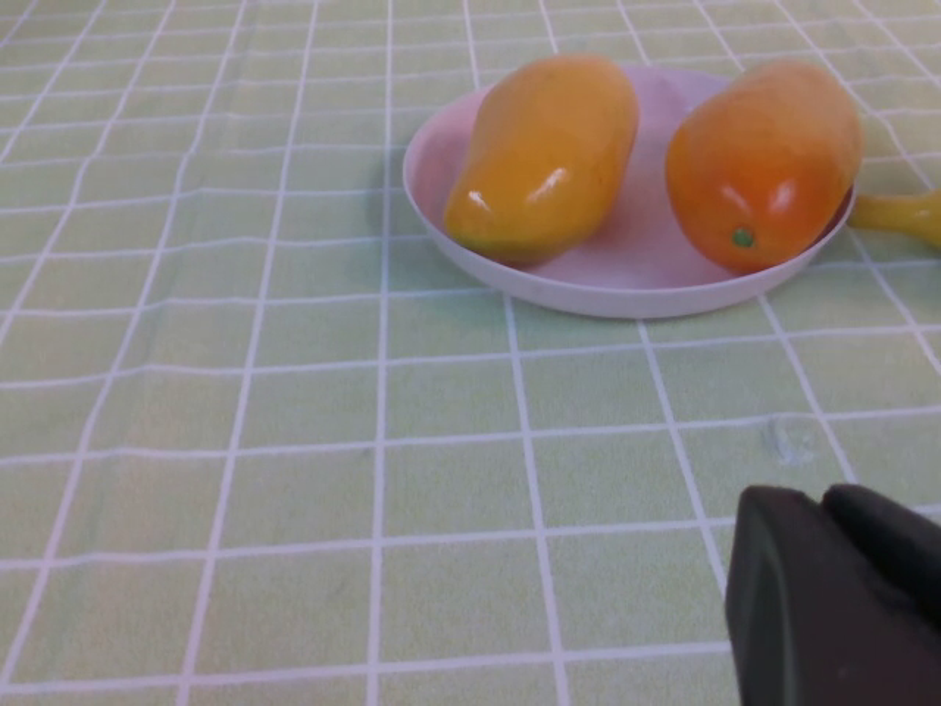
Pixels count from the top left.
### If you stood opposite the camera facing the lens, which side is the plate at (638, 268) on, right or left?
left

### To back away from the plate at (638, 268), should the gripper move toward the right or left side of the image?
left

